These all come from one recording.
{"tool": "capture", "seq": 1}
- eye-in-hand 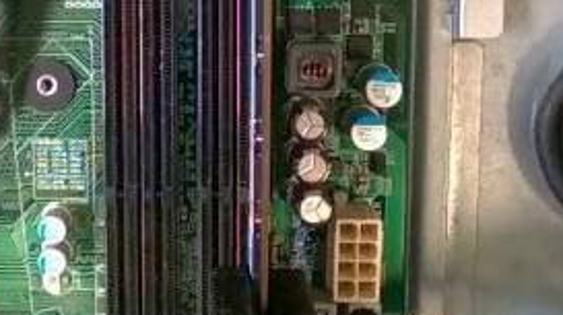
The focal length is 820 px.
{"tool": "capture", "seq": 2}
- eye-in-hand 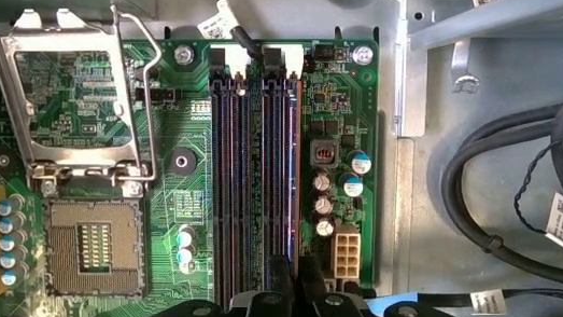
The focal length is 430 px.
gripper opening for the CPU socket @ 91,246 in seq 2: 4.1 cm.
